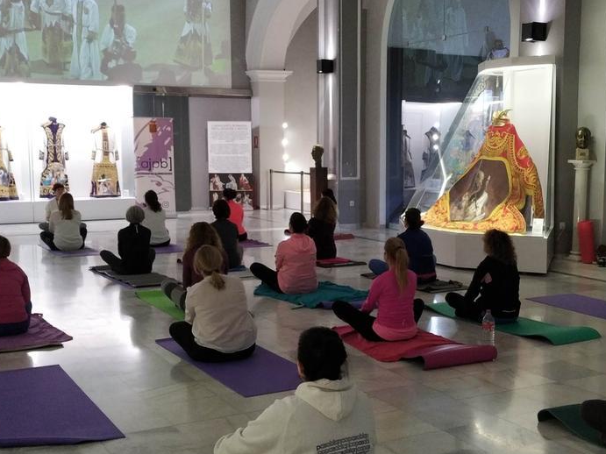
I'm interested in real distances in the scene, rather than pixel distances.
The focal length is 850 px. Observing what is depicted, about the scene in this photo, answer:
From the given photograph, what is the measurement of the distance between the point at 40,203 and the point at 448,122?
28.8ft

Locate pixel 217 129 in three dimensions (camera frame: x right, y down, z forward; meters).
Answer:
(-2.03, -2.32, 20.35)

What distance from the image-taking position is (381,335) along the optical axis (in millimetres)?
6895

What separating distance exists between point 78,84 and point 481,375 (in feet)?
47.4

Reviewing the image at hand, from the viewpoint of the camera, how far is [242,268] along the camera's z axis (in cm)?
1119

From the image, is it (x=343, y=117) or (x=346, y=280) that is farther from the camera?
(x=343, y=117)

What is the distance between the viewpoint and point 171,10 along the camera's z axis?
19623 mm

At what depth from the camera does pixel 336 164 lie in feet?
52.7

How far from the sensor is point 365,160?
16.4 metres

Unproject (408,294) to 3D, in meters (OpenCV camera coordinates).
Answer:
(0.85, 0.55, 6.80)

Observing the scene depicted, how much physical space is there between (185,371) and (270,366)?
63cm

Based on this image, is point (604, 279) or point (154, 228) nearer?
point (604, 279)

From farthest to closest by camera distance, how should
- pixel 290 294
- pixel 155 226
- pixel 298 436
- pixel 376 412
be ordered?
1. pixel 155 226
2. pixel 290 294
3. pixel 376 412
4. pixel 298 436

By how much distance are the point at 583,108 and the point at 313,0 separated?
947 cm

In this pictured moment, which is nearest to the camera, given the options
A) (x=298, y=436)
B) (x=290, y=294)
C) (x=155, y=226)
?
(x=298, y=436)

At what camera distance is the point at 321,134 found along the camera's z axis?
16633 millimetres

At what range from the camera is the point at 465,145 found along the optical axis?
11.5 metres

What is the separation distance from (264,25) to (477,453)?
16.6m

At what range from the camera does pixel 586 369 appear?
20.7 ft

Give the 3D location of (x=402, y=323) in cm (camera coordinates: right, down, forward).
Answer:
(82, 79, 688)

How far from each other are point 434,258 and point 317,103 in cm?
758

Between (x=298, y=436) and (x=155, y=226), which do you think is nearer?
(x=298, y=436)

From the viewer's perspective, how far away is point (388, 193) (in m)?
16.1
